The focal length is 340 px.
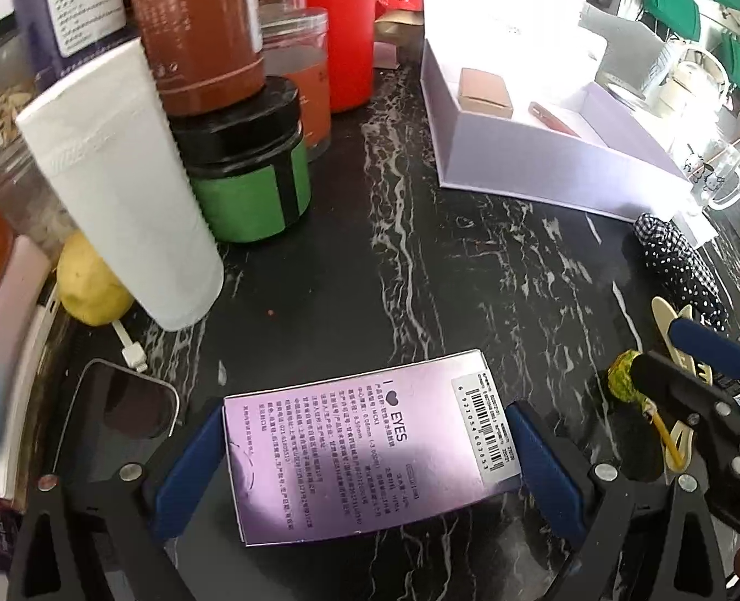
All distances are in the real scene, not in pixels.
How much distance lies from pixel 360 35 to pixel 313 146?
0.387ft

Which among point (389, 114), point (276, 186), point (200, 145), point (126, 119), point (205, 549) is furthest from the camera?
point (389, 114)

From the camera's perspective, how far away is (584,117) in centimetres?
32.0

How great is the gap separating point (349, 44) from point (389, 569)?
0.336 metres

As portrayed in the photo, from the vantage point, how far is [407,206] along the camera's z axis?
205mm

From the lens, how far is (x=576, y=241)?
19.7 cm

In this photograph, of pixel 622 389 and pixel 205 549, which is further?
pixel 622 389

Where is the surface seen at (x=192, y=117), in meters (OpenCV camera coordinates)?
(-0.082, -0.085, 0.124)

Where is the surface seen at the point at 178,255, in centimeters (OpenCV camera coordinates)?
(-8.2, -2.0, 12.7)

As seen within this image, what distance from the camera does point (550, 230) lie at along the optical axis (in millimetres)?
201

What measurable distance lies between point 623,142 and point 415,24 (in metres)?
0.274

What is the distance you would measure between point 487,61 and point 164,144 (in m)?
0.364

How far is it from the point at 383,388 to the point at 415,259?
94 mm

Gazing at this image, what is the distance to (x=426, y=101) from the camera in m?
0.288

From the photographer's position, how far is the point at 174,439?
0.263 ft

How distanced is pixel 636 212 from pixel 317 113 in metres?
0.261

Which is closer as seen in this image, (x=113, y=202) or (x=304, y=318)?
(x=113, y=202)

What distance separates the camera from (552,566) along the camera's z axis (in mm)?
95

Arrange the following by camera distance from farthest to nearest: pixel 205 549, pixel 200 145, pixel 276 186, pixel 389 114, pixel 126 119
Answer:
pixel 389 114
pixel 276 186
pixel 200 145
pixel 205 549
pixel 126 119

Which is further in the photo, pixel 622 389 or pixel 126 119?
pixel 622 389

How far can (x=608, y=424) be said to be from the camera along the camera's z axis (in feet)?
0.426

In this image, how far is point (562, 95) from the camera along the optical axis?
315 millimetres

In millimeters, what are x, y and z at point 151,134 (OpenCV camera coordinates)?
(-78, -60, 92)
